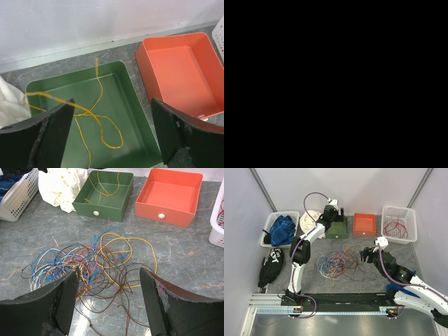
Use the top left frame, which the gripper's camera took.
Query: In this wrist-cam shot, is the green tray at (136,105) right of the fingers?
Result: yes
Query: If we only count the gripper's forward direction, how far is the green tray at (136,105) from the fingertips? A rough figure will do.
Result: 6cm
